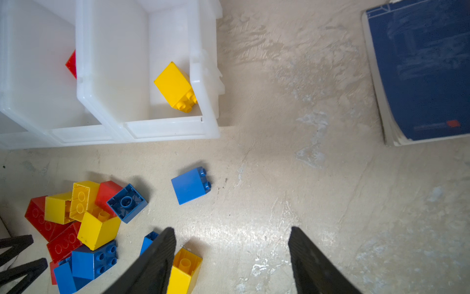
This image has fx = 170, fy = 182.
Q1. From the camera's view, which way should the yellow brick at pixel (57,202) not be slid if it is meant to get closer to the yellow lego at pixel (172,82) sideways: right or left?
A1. Left.

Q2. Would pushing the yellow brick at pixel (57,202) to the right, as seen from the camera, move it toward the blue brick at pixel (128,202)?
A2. Yes.

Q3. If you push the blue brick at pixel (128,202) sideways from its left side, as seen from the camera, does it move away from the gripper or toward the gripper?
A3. Toward the gripper.

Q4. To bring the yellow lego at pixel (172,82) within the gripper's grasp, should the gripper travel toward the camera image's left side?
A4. Yes.

